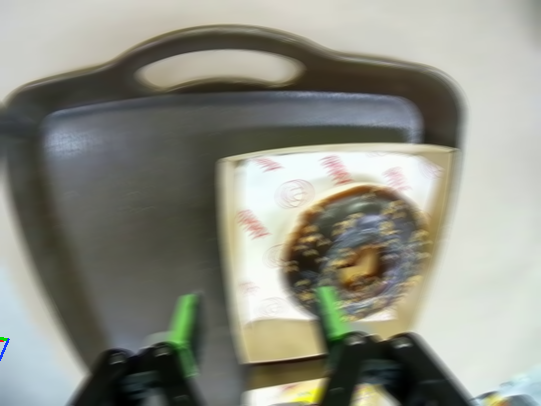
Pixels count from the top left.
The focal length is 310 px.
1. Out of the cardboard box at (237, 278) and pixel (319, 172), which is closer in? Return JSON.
{"answer": "pixel (319, 172)"}
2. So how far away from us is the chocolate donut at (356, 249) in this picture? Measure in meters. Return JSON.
{"answer_m": 0.172}
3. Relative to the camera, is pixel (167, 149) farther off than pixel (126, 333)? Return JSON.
{"answer": false}
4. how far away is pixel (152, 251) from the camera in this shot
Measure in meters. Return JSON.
{"answer_m": 0.202}
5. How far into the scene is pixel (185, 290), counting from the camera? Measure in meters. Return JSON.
{"answer_m": 0.217}
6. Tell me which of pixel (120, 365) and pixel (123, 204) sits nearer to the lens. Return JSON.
{"answer": "pixel (120, 365)"}
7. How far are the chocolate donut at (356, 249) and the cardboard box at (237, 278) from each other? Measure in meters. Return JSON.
{"answer_m": 0.075}
